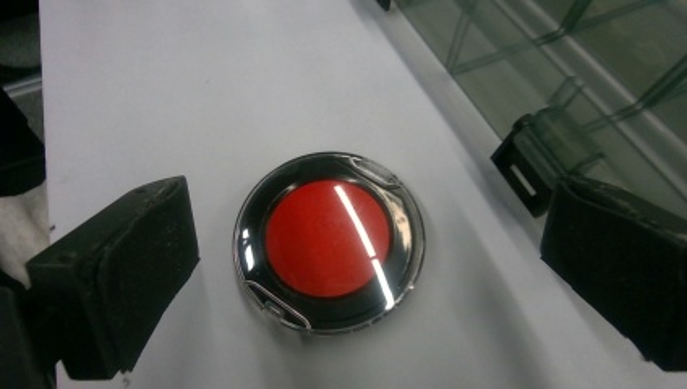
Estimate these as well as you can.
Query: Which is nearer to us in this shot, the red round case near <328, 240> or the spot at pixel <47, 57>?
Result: The red round case near <328, 240>.
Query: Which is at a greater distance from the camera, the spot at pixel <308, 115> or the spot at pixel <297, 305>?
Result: The spot at pixel <308, 115>.
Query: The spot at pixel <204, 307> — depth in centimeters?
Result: 11.2 centimeters.
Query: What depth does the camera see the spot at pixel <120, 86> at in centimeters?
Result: 15.5 centimeters.
